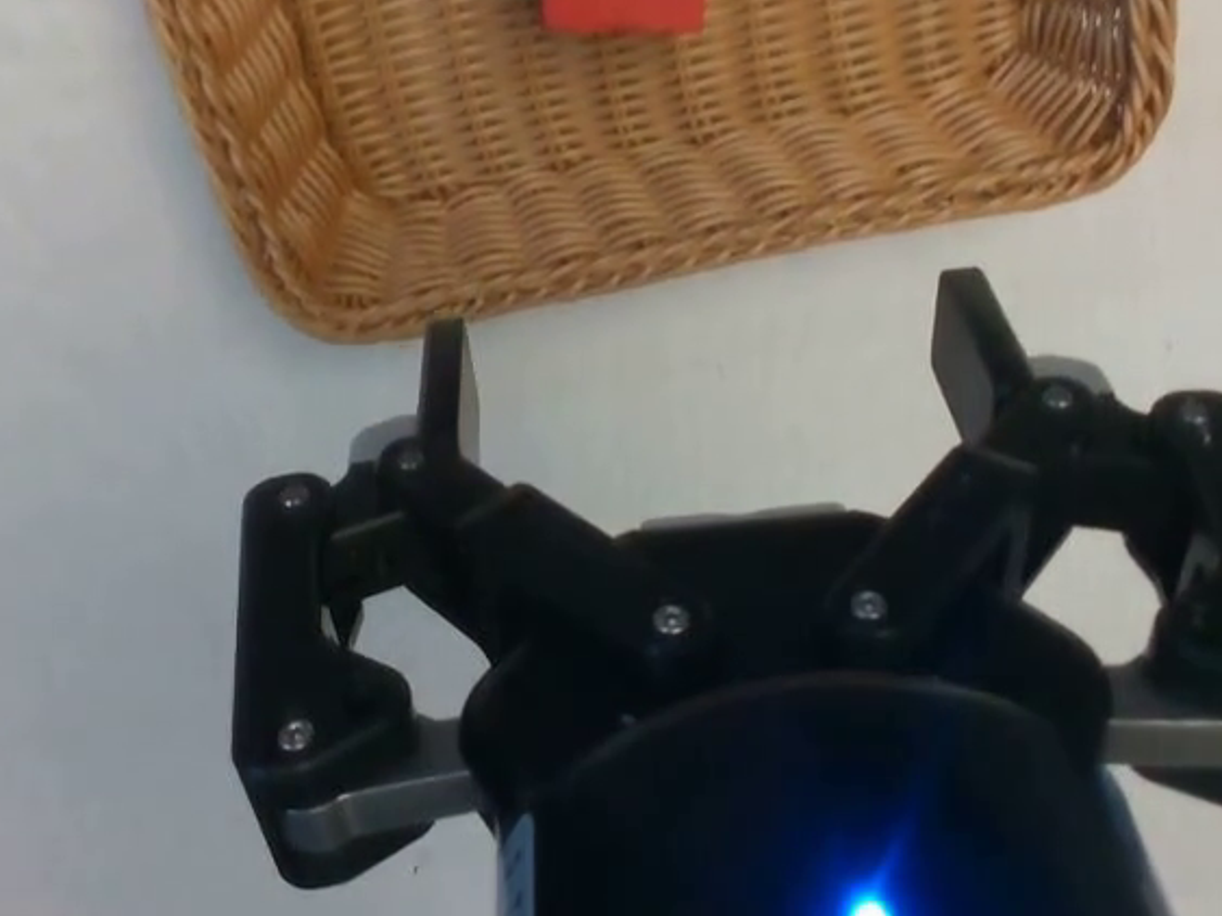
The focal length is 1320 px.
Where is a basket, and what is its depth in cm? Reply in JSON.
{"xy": [424, 157], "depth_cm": 46.7}
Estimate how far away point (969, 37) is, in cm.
45.2
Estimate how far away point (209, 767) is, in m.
0.635
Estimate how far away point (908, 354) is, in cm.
52.5
